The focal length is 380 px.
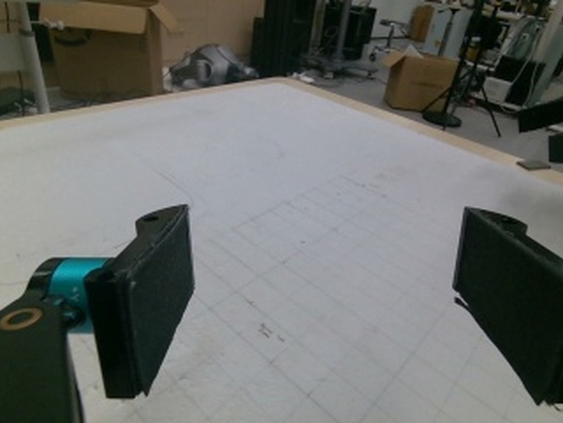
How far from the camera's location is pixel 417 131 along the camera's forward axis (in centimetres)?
52.8

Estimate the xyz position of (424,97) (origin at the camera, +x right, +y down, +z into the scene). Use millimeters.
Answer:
(989, -783, 2613)

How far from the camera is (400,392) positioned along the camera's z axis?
0.598 feet

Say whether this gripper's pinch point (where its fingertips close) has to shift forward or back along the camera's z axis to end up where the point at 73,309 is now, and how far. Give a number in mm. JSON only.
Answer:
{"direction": "back", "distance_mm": 40}

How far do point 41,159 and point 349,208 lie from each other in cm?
26.6

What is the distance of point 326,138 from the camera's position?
1.459ft

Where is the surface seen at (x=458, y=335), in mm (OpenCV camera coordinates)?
(101, 71, 216)

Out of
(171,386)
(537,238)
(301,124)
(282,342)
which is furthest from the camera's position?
(301,124)

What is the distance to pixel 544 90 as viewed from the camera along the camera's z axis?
9.483ft

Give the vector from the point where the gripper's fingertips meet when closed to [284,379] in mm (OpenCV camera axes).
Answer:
(-10, 73, 68)

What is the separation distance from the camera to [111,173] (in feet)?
1.055

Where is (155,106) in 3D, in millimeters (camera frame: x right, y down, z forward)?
(-153, -127, 466)

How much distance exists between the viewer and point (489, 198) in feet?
1.200

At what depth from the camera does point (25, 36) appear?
5.187 ft

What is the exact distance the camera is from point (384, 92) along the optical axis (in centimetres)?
298.1

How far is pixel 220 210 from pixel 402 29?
15.325ft

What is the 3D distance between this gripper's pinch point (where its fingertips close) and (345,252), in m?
0.160

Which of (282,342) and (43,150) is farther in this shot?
(43,150)

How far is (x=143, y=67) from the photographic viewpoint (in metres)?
2.103

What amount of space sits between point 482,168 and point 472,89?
2.733 m

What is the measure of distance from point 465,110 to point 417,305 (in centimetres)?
294.4

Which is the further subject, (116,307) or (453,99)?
(453,99)

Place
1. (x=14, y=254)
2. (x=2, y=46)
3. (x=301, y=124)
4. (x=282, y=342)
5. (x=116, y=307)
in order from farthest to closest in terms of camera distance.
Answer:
(x=2, y=46), (x=301, y=124), (x=14, y=254), (x=282, y=342), (x=116, y=307)

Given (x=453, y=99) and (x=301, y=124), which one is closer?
(x=301, y=124)

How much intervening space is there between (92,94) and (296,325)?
2.325m

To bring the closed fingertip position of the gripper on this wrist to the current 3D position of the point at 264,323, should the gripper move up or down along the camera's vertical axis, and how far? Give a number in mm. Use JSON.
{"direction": "down", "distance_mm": 53}

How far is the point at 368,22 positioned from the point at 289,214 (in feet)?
13.442
